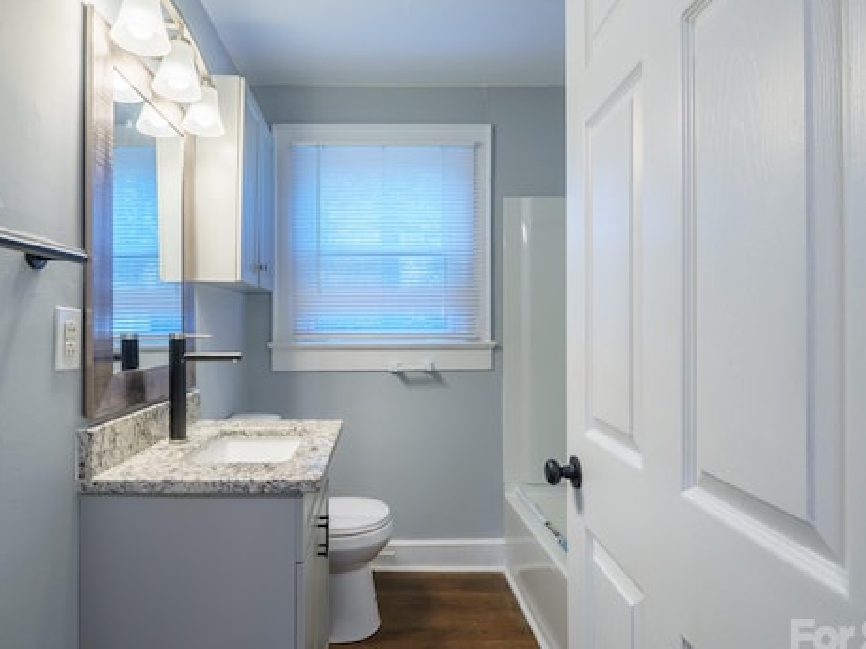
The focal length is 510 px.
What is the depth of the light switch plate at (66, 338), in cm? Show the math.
Endpoints: (67, 306), (67, 371)
Physical size ≈ 13.2 cm
Size in pixels = 371 - 306 = 65 px
Depth = focal length × physical size / size in pixels = 510 × 13.2 / 65 = 103.6 cm
